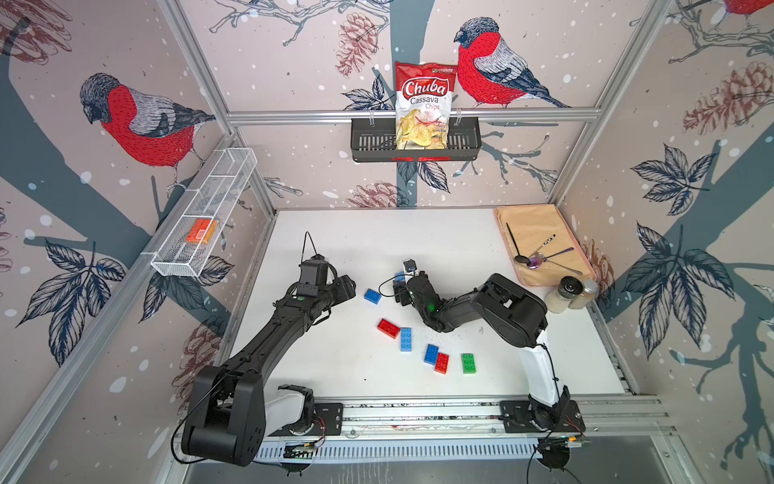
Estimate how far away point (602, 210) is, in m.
0.95
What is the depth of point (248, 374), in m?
0.43
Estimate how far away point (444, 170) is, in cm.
117.0
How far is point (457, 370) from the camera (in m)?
0.82
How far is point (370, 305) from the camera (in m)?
0.96
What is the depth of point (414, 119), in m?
0.87
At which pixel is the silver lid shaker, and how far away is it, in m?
(590, 287), 0.869 m
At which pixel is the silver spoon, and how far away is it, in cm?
(542, 255), 105.3 cm
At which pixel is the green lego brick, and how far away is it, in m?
(469, 365), 0.817 m
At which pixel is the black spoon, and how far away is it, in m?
(520, 258), 1.063 m
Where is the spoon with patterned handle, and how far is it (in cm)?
(548, 240), 110.5 cm
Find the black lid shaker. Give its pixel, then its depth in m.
(571, 282), 0.869 m
